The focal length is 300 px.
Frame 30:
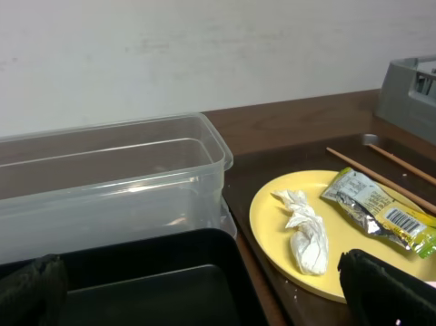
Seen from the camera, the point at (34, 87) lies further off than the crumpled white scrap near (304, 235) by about 21 cm.
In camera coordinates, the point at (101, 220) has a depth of 25 cm.
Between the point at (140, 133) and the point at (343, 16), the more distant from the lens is the point at (343, 16).
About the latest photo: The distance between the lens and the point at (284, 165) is 44 cm.
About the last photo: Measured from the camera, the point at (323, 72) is 66 cm away.
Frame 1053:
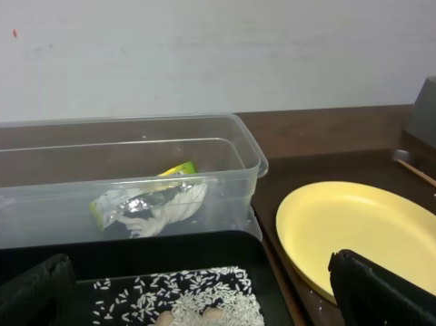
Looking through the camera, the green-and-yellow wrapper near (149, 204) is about 25 cm away.
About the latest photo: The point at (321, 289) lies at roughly 26 cm from the camera.
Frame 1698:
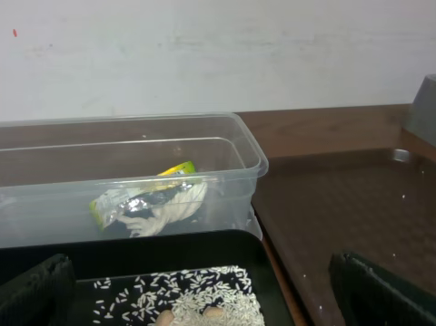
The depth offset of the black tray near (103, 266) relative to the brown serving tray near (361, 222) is -9 cm.
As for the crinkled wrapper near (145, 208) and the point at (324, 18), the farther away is the point at (324, 18).
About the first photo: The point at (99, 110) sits 55 cm from the camera.
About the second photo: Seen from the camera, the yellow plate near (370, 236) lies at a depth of 33 cm.
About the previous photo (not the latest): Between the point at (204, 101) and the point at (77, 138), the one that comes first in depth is the point at (77, 138).
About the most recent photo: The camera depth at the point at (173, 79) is 56 cm.
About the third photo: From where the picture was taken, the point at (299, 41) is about 58 cm away.
